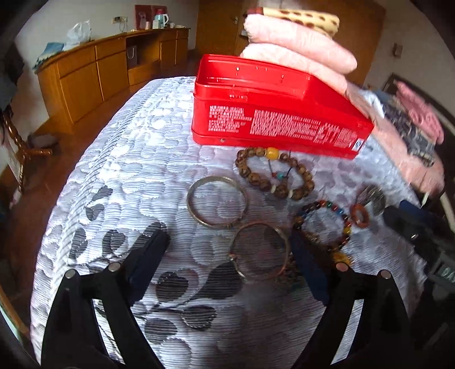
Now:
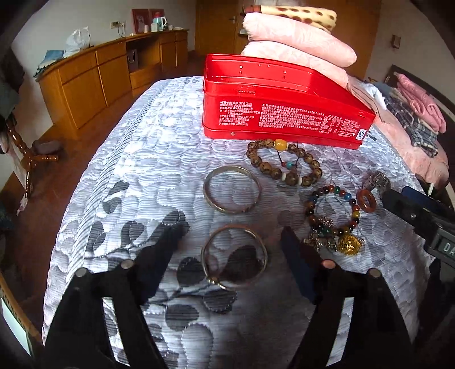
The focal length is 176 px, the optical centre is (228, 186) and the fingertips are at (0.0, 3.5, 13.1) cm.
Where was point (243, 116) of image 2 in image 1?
[234, 122]
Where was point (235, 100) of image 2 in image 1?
[226, 105]
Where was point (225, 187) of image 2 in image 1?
[210, 199]
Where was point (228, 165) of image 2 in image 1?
[215, 175]
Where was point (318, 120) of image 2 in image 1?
[313, 129]
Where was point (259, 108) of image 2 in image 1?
[251, 114]
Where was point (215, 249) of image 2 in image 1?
[196, 265]
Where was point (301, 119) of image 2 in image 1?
[296, 128]
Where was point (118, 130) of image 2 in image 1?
[107, 131]
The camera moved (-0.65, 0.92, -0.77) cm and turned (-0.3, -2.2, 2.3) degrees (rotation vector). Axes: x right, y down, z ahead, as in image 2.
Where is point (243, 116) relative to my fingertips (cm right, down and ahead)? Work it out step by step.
In image 1: (234, 122)
Lens distortion: small
With the camera's turn undone = (234, 122) rotated by (0.3, 2.2, -2.3) degrees = (238, 121)
Parallax in x = 238 − 243 = -5 px, too small to triangulate
Depth ≈ 17.5 cm
Right of the camera ≈ 1.5 cm
Down from the camera ≈ -7.4 cm
From the fingertips = (right, down, depth) − fingertips = (1.5, -7.4, 17.5) − (0.0, 3.5, 13.1) = (1.5, -10.9, 4.4) cm
Would the fingertips close on that exact spot? no
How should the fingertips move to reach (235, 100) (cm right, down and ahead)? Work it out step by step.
In image 1: (226, 105)
Lens distortion: small
With the camera's turn undone = (226, 105) rotated by (0.3, 2.2, -2.3) degrees = (229, 104)
Parallax in x = 229 − 235 = -6 px, too small to triangulate
Depth ≈ 16.0 cm
Right of the camera ≈ 0.7 cm
Down from the camera ≈ -8.6 cm
From the fingertips = (right, down, depth) − fingertips = (0.7, -8.6, 16.0) − (0.0, 3.5, 13.1) = (0.7, -12.1, 2.9) cm
Would the fingertips close on that exact spot? no
